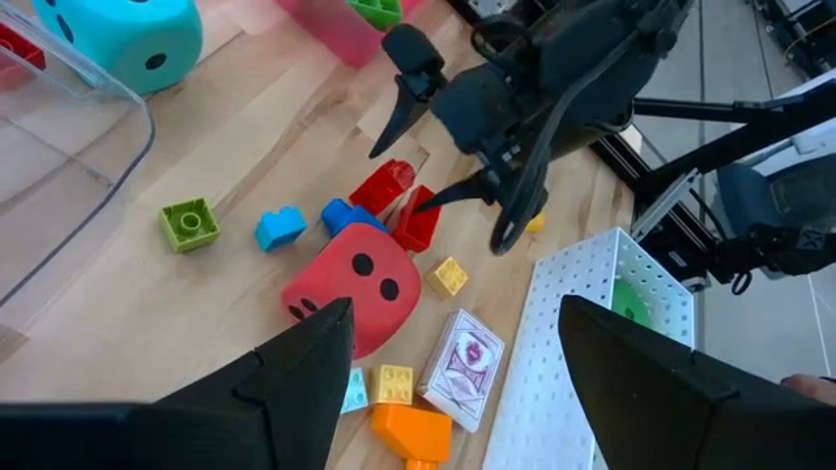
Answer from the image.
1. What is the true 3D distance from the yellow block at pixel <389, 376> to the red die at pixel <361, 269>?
Straight line: 11 centimeters.
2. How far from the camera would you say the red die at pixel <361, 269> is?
31 centimeters.
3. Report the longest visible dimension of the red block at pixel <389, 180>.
Somewhere around 6 centimeters.
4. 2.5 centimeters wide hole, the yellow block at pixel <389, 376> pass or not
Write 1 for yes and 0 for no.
0
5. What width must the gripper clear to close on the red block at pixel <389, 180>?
Best guess: 3 centimeters.
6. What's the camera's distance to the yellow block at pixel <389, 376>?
36 centimeters from the camera.
